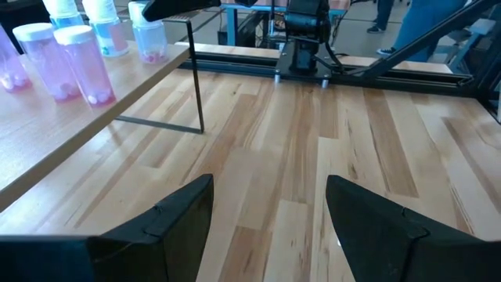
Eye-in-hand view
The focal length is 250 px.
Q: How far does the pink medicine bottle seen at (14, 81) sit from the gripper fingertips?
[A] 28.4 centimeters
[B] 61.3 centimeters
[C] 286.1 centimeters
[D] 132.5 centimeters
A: [A] 28.4 centimeters
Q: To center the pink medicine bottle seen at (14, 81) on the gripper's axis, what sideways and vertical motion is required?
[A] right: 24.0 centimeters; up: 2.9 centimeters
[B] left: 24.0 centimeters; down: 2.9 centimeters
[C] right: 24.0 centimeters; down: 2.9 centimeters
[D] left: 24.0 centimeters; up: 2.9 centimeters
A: [D] left: 24.0 centimeters; up: 2.9 centimeters
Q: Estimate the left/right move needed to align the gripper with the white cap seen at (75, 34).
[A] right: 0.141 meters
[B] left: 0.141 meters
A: [B] left: 0.141 meters
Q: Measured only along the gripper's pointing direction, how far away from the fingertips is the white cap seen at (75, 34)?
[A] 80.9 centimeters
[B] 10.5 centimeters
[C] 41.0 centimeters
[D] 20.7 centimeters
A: [B] 10.5 centimeters
